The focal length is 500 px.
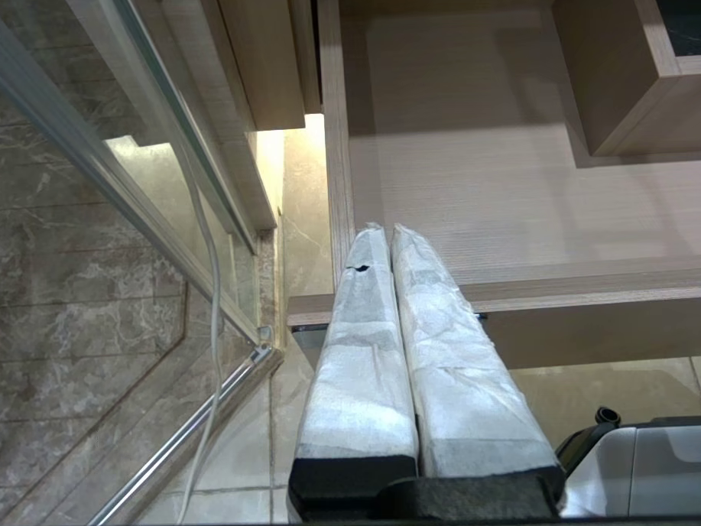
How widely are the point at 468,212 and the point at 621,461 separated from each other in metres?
0.253

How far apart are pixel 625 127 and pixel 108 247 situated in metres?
0.668

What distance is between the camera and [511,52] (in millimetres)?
540

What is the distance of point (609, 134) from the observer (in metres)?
0.467

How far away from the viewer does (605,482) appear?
407 mm

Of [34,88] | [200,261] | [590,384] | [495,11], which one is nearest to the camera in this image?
[34,88]

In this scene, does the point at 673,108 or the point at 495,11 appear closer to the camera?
the point at 673,108

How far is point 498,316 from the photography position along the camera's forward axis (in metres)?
0.252

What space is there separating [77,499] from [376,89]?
0.589 m

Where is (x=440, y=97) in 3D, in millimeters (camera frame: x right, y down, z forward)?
(93, -173, 519)

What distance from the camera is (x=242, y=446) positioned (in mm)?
629

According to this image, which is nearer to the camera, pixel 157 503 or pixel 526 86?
pixel 526 86

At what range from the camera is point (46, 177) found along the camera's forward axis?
74.7 cm

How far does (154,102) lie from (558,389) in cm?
60.9

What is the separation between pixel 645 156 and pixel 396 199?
261 mm

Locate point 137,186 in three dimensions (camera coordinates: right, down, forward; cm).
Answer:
(-12.9, -4.5, 29.3)

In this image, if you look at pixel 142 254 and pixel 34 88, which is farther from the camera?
pixel 142 254

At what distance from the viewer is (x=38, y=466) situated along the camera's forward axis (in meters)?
0.588

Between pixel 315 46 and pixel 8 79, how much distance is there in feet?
1.097

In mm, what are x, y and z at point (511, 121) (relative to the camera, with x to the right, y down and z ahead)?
(164, -146, 512)

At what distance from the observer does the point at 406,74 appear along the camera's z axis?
0.528m

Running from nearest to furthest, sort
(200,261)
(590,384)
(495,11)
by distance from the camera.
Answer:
(200,261)
(495,11)
(590,384)

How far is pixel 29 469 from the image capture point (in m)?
0.587
